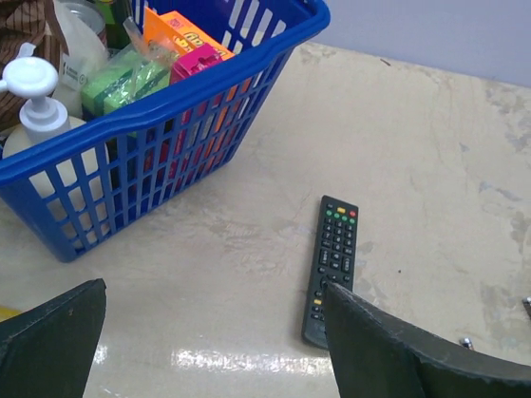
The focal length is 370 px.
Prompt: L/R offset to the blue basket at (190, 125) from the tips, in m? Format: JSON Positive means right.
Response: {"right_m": -0.025}

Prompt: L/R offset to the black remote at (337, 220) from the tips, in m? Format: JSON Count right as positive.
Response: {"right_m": 0.133}

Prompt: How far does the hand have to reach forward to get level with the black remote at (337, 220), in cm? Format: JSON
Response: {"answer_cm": 21.8}

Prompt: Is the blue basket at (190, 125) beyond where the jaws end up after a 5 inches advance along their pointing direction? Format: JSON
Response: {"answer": true}

